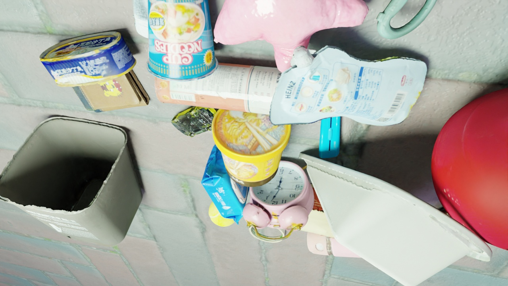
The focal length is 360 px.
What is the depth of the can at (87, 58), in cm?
55.6
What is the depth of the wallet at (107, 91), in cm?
62.6
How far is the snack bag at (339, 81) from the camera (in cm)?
46.5
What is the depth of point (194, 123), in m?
0.613
